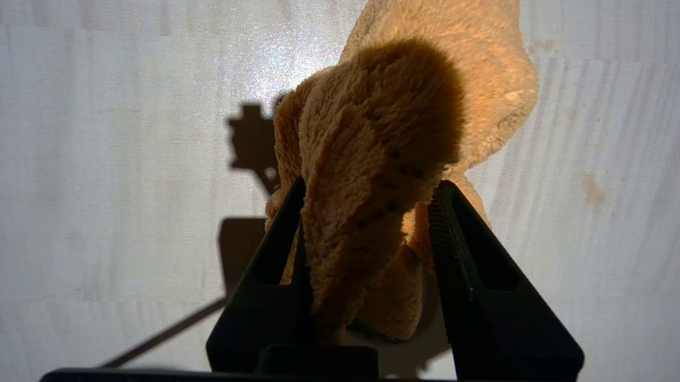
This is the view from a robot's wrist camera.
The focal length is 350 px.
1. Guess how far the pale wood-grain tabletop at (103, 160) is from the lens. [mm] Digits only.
164
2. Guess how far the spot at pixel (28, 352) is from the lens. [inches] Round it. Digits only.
7
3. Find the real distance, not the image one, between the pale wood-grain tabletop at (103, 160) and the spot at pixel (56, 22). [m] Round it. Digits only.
0.06
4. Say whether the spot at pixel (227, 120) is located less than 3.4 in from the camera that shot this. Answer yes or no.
no
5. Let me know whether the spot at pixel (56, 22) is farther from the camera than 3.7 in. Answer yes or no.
yes
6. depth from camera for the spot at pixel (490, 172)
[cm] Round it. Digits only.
19
